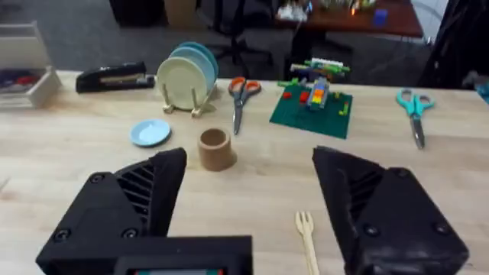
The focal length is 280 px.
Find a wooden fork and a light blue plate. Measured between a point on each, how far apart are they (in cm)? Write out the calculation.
Wooden fork: pixel (304, 222), depth ≈ 42.1 cm
Light blue plate: pixel (150, 132), depth ≈ 56.9 cm
Difference across the image ≈ 31.5 cm
Depth difference = 56.9 - 42.1 = 14.8 cm
Distance = sqrt(difference across the image^2 + depth difference^2) = sqrt(31.5^2 + 14.8^2) = 34.8 cm
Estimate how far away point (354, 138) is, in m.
0.560
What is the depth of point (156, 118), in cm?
60.7
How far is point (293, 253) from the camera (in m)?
0.390
